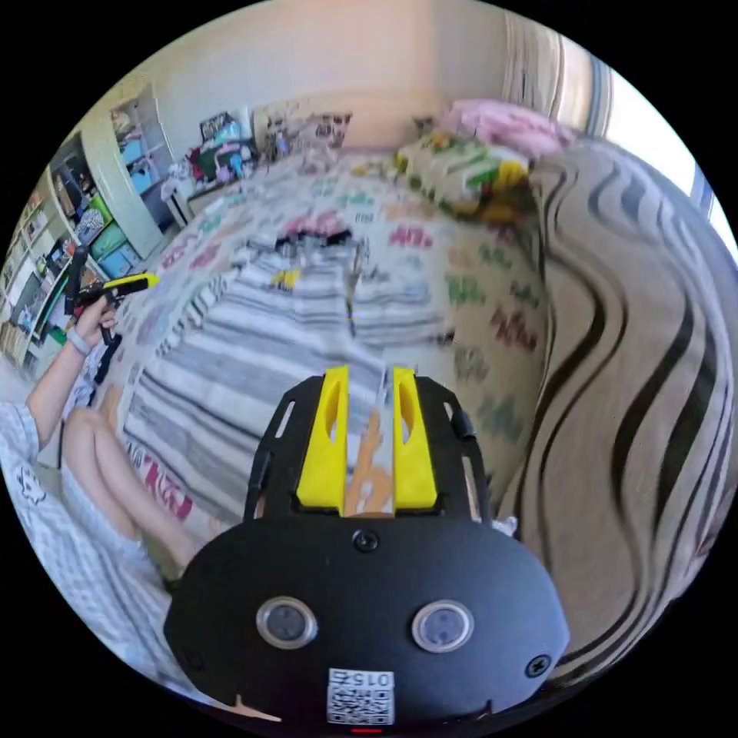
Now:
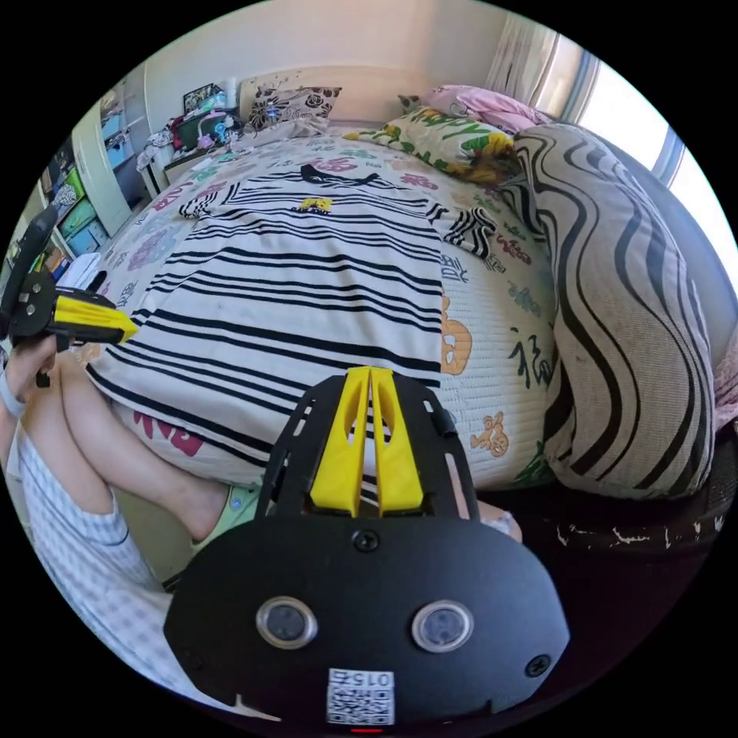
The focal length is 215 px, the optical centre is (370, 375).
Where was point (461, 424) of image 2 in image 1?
hidden
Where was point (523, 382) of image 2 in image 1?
hidden
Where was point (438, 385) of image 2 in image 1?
hidden
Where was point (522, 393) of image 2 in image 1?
hidden
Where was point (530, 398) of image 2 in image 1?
hidden
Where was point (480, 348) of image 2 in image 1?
hidden
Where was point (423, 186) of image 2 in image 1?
[415, 241]
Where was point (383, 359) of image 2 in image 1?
hidden
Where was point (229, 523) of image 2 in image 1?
hidden
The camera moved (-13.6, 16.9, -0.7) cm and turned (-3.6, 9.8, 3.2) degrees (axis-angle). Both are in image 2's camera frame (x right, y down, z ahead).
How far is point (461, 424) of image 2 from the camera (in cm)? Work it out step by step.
In image 1: hidden, so can't triangulate
Depth by eye ~ 22.1 cm
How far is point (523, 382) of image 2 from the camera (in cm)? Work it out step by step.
In image 1: hidden, so can't triangulate
Depth by eye ~ 25.1 cm
